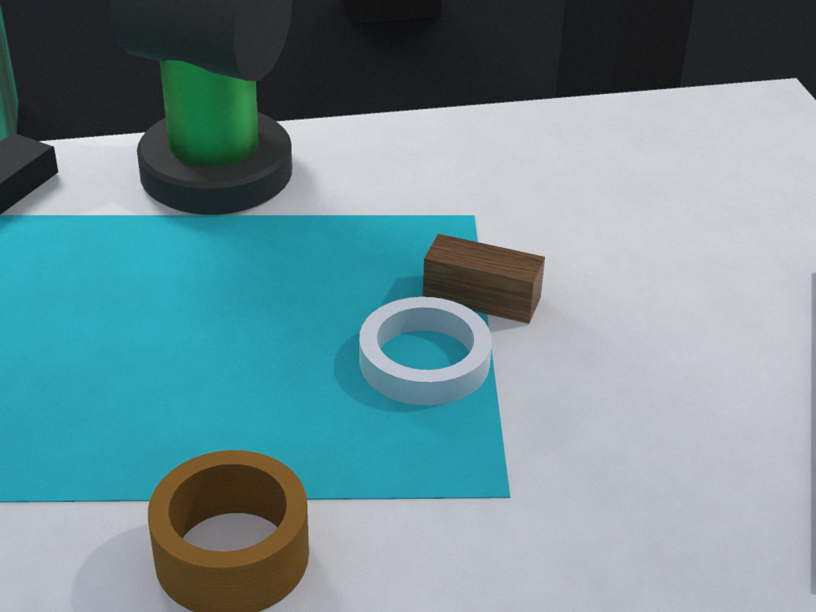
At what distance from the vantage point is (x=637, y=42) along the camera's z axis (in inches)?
83.78

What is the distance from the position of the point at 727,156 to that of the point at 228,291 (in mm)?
519

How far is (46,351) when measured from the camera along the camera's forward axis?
1.034 m

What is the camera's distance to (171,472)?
0.869 metres

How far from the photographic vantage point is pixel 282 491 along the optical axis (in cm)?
86.2

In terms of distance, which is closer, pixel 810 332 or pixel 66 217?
pixel 810 332

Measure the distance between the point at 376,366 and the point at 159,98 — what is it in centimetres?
200.0

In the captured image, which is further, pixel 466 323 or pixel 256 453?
pixel 466 323

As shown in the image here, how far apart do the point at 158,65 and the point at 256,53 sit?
193.4cm

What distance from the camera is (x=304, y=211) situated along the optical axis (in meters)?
1.197

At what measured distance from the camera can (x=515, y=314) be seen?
107.4 centimetres

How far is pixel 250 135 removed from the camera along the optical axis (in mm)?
1191

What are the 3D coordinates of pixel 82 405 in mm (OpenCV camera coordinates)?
(-245, 75, 987)

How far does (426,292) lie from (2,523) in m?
0.387

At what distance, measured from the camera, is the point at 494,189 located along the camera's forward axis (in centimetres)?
123.3

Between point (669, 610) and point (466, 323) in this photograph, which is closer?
point (669, 610)

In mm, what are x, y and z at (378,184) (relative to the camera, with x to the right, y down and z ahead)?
(-28, -115, 1235)

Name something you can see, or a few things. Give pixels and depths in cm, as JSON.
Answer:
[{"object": "block", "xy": [484, 277], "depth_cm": 106.2}]
